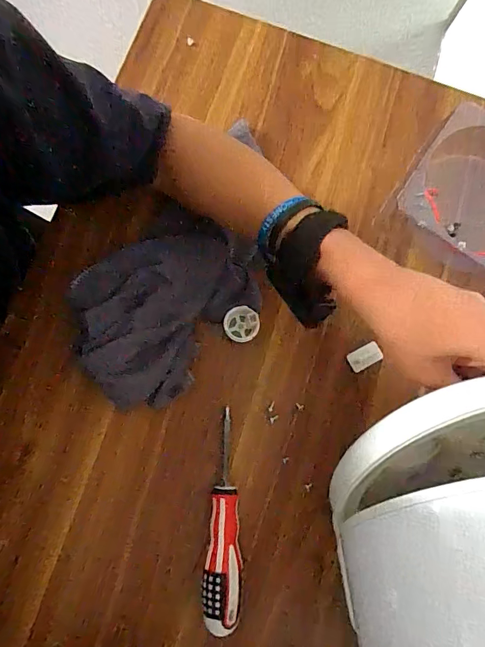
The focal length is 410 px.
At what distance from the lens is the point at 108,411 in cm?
39.8

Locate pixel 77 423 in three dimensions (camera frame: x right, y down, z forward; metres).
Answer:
(-0.160, 0.097, 0.395)

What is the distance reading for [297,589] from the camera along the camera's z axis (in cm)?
39.0

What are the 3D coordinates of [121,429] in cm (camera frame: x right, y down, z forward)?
(-11.8, 10.3, 39.7)

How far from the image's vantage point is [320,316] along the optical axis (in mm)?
367

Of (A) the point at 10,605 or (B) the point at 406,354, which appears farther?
(A) the point at 10,605

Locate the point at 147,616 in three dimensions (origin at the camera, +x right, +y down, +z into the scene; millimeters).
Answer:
(-83, 256, 356)

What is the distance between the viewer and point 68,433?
1.297ft

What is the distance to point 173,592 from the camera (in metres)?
0.366

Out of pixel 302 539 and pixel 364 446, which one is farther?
pixel 302 539

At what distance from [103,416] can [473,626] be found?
323mm

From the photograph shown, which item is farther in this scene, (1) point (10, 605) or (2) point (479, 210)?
(2) point (479, 210)

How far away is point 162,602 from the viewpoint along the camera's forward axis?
36.3 cm

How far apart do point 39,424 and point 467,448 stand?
0.372 metres

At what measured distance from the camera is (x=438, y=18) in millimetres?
1431

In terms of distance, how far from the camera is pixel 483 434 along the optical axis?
0.976ft

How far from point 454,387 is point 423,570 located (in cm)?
11.3

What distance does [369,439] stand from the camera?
288 millimetres

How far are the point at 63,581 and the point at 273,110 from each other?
1.747ft

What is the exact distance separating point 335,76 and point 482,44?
1.203m

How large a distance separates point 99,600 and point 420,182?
20.60 inches

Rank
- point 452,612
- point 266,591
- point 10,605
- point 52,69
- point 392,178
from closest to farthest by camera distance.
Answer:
point 452,612 < point 52,69 < point 10,605 < point 266,591 < point 392,178

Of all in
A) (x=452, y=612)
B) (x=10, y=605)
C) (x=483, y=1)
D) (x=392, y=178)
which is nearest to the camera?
(x=452, y=612)
